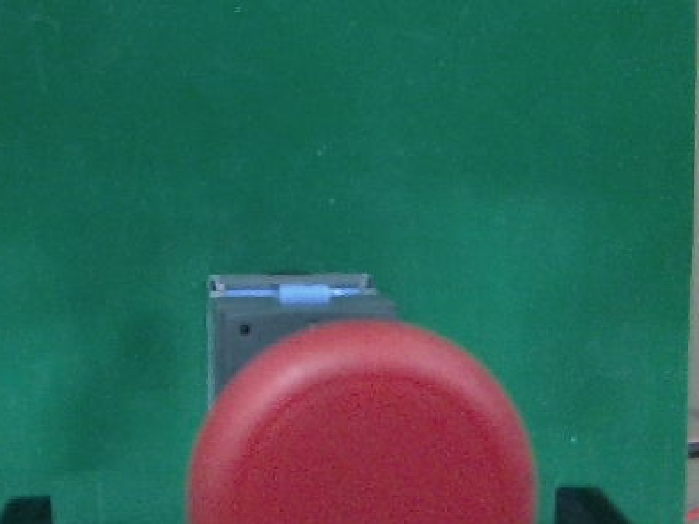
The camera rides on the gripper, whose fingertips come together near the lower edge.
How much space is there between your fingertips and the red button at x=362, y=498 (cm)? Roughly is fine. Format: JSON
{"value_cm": 5}

